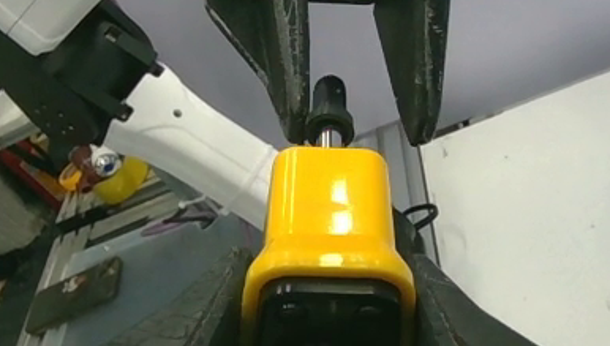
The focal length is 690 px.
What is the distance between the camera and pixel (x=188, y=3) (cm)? 75.1
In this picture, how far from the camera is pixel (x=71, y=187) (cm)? 112.4
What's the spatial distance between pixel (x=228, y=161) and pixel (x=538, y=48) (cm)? 42.9
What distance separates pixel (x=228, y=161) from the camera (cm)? 53.1
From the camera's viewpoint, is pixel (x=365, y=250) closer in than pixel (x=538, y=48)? yes
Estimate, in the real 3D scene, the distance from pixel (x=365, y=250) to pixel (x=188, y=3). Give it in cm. 68.2
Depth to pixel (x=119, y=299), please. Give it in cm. 89.2
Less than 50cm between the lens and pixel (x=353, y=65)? no
